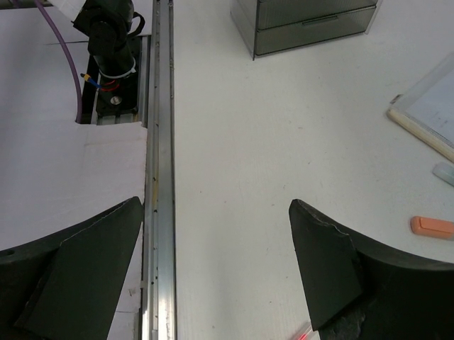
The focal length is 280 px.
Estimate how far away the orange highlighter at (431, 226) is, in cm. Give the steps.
Real span ≈ 2.4 cm
Opposite edges: (430, 236), (433, 218)
Span in pixels = √((433 - 430)² + (236 - 218)²) = 18 px
Distance from the camera = focal length × real span / span in pixels = 280 × 2.4 / 18 = 37.3 cm
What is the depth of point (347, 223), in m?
0.37
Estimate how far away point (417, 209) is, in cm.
37.6
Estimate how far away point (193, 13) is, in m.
0.61
